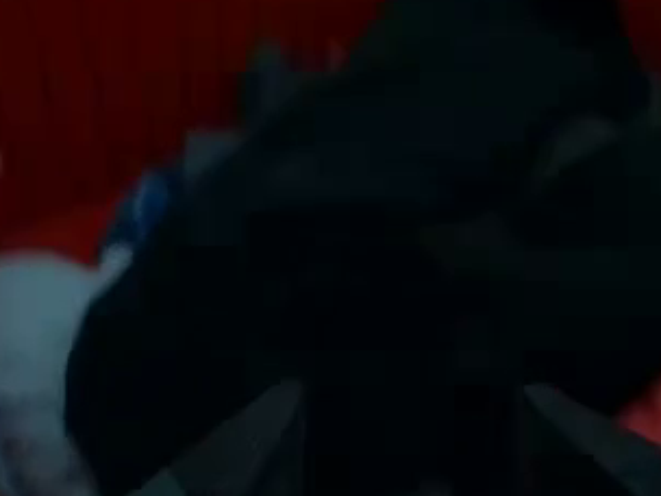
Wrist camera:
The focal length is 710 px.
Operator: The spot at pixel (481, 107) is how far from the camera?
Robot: 382 mm
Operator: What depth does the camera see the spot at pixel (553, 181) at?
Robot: 381 mm
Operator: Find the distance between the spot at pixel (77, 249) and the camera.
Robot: 505 mm
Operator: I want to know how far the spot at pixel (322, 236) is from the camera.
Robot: 319 mm
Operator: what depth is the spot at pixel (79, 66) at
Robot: 468 mm
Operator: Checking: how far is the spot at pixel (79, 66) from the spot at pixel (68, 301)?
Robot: 170 mm
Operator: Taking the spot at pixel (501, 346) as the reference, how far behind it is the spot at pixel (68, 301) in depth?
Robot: 89 mm
